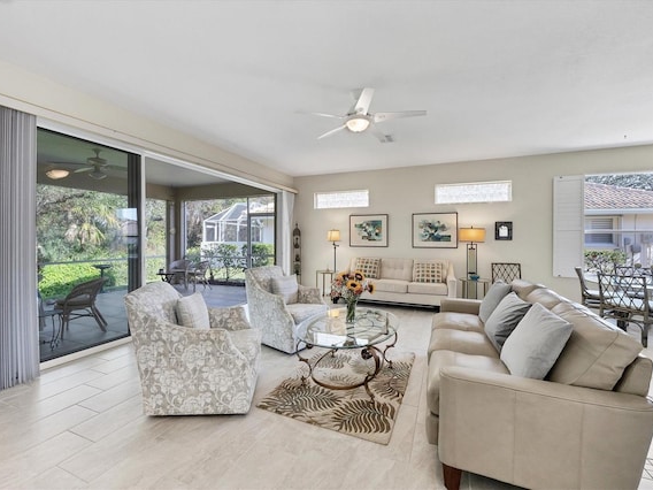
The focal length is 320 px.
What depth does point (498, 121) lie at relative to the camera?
156 inches

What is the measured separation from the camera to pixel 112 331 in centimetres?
372

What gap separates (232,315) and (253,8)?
239cm

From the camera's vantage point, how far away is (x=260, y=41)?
234 cm

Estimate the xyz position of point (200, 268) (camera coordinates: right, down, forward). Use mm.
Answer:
(-2752, 511, 6872)

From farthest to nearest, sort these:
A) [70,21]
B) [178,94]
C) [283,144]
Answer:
1. [283,144]
2. [178,94]
3. [70,21]

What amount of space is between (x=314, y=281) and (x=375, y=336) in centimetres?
456

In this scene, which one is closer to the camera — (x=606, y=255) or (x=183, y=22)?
(x=183, y=22)

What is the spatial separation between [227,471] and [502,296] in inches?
105

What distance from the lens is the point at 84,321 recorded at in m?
3.44

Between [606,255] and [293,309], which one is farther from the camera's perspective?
[606,255]

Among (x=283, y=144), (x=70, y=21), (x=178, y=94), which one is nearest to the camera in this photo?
(x=70, y=21)

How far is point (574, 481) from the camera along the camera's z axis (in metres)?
1.43

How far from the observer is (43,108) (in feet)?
9.22

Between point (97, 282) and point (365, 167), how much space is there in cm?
490

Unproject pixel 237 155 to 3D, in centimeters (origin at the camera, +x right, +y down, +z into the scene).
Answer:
(-154, -153, 542)

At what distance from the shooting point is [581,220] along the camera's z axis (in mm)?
5326

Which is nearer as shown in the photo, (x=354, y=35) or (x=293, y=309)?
(x=354, y=35)

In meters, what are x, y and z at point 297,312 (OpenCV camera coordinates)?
(-0.34, 0.78, 3.66)

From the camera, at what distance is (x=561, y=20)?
7.01ft

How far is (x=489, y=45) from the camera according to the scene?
7.91 feet

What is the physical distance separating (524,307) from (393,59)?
218 centimetres

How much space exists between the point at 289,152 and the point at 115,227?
284cm
